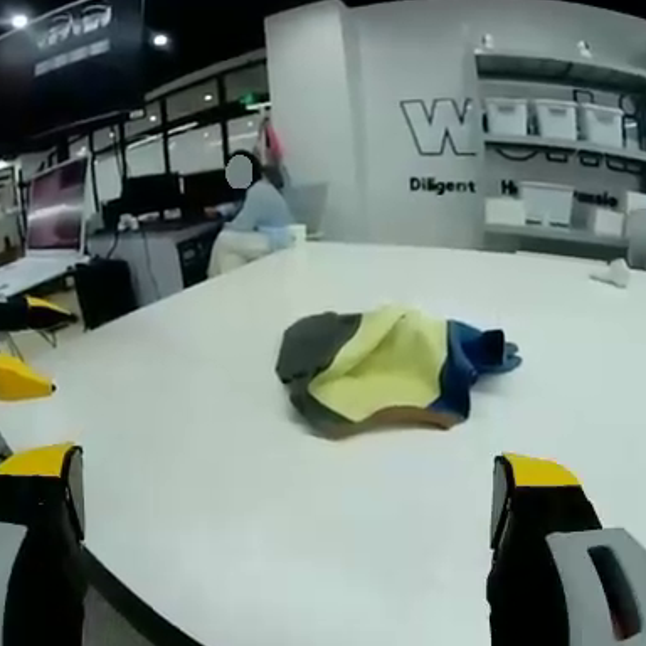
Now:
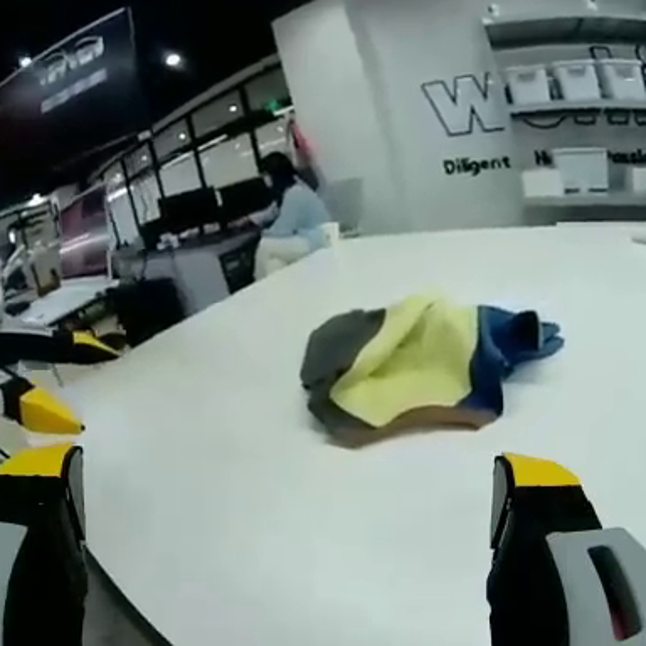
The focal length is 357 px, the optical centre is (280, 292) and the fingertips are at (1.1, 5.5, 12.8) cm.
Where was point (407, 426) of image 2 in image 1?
[383, 423]
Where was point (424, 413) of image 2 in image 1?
[398, 411]
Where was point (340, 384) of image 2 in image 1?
[318, 380]
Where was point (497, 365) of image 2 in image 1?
[466, 375]
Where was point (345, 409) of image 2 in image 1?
[324, 404]
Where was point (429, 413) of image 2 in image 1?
[403, 412]
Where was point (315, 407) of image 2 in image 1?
[296, 400]
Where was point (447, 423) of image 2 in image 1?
[420, 423]
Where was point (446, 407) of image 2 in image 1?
[418, 408]
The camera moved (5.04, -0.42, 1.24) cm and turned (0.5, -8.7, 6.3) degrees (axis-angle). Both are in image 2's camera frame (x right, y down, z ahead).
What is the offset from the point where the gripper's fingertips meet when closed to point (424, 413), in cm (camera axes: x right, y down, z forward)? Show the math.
Same point in image 1: (398, 411)
Lens distortion: large, but it mostly cancels out here
With the camera's turn undone = (398, 411) rotated by (-0.5, 8.7, -6.3) degrees = (476, 405)
Parallax in x = 476 - 424 = 52 px
Pixels from centre = 476 - 280 = 196 px
Depth = (focal length * move right - pixels from centre * move ahead) / parallax = (357 * 5.04 - 196 * 1.24) / 52 = (1799.28 - 243.04) / 52 = 1556.24 / 52 = 29.9 cm
Right of the camera ≈ 13.5 cm
Down from the camera ≈ 11.3 cm
From the fingertips = (right, down, depth) - fingertips = (13.5, 11.3, 29.9) - (1.1, 5.5, 12.8) = (12.4, 5.8, 17.1) cm
Between the fingers? no
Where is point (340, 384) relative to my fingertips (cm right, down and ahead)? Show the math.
Same point in image 1: (318, 380)
Lens distortion: small
With the camera's turn undone = (318, 380) rotated by (-0.5, 8.7, -6.3) degrees = (384, 378)
Parallax in x = 384 - 340 = 44 px
Pixels from centre = 384 - 280 = 104 px
Depth = (focal length * move right - pixels from centre * move ahead) / parallax = (357 * 5.04 - 104 * 1.24) / 44 = (1799.28 - 128.96) / 44 = 1670.32 / 44 = 38.0 cm
Right of the camera ≈ 6.6 cm
Down from the camera ≈ 10.2 cm
From the fingertips = (right, down, depth) - fingertips = (6.6, 10.2, 38.0) - (1.1, 5.5, 12.8) = (5.5, 4.7, 25.2) cm
Between the fingers? no
